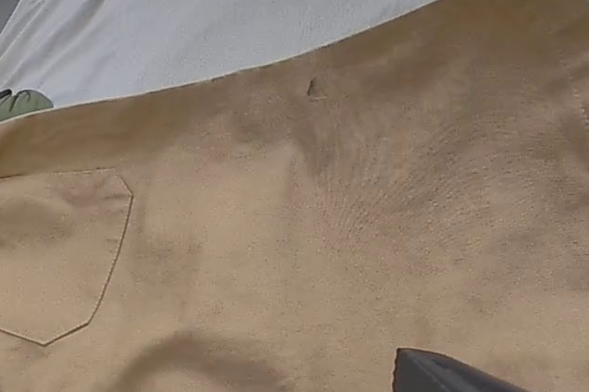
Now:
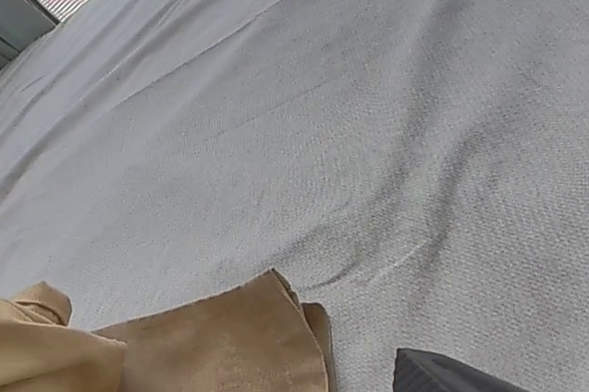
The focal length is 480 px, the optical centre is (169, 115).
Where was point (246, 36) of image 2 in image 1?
out of view
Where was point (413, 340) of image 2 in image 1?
out of view
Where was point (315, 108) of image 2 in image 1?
out of view
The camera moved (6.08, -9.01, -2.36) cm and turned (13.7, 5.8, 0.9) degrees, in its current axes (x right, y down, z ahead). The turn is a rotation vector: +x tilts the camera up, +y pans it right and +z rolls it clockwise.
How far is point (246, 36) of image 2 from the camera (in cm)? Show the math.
Same point in image 1: out of view, so can't triangulate
Depth by eye: about 47.2 cm
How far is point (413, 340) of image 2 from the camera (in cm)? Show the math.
Same point in image 1: out of view, so can't triangulate
Depth by eye: about 18.0 cm
